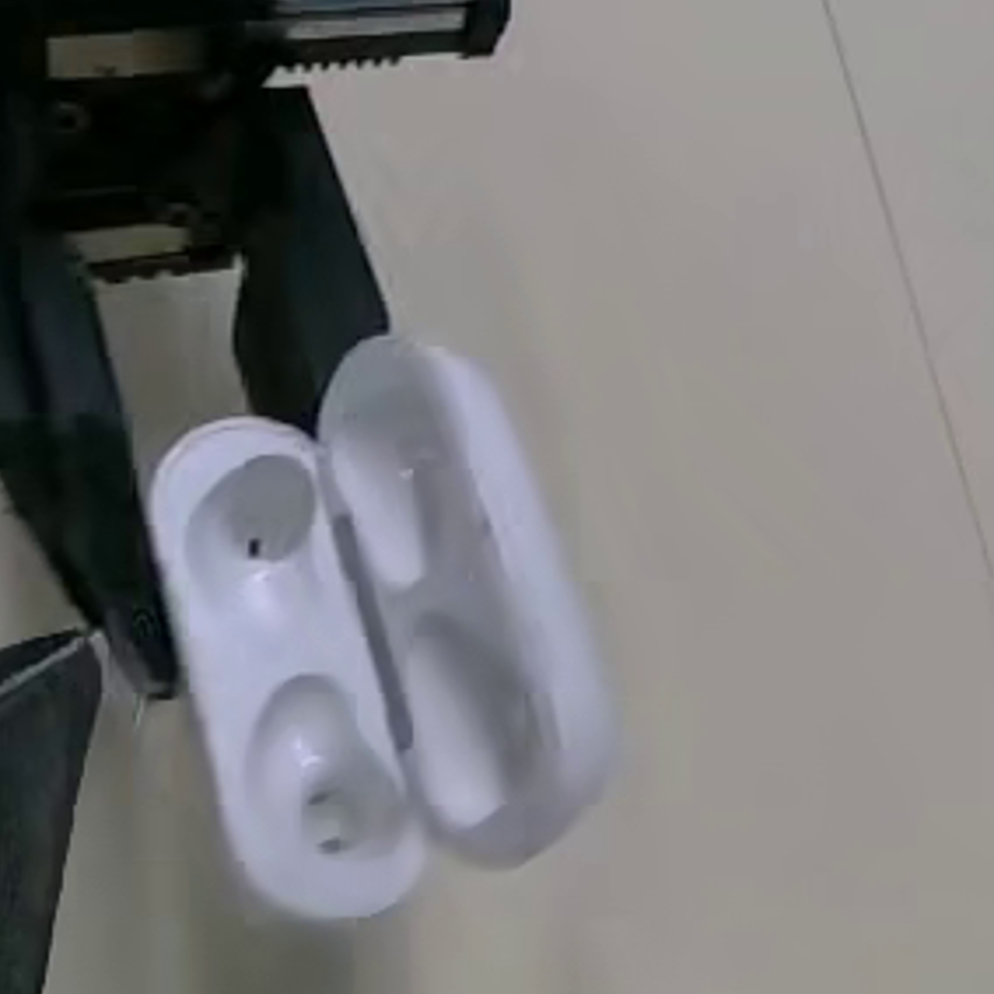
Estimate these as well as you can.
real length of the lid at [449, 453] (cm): 5.4
